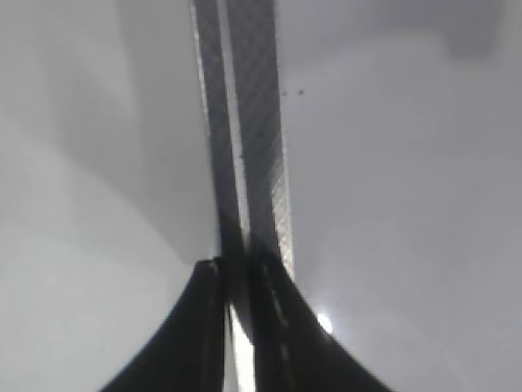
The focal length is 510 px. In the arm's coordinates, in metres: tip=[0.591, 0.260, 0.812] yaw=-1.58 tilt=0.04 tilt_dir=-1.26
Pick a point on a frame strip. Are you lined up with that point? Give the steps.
Frame strip: at (256, 87)
Spot straight below the gripper: (239, 289)
Offset right in the image: about 0.003 m
Offset up in the image: about 0.053 m
Image right, in the arm's axes = (cos(yaw), sin(yaw)) = (cos(-1.58), sin(-1.58)) = (-0.009, -1.000)
Image up, in the arm's axes = (-sin(yaw), cos(yaw)) = (1.000, -0.009)
Move = offset right * image right + offset up * image up = 0.003 * (-0.009, -1.000) + 0.053 * (1.000, -0.009) = (0.053, -0.003) m
Target = tip + move = (0.591, 0.260) + (0.053, -0.003) = (0.644, 0.257) m
Length of the move = sqrt(0.053^2 + (-0.003)^2) = 0.053 m
Lined up (within 0.02 m)? 0.053 >= 0.02, so no
